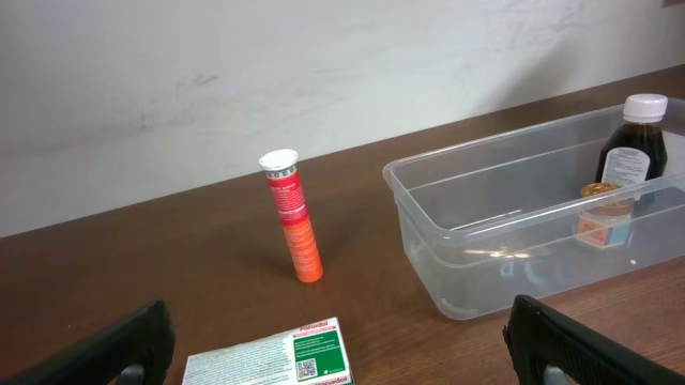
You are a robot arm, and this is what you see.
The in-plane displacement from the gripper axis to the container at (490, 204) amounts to 16.4 cm to the right and 10.9 cm down.
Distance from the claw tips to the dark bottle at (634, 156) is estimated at 39.1 cm.
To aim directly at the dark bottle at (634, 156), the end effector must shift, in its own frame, down.
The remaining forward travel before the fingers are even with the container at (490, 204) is 27.1 cm.
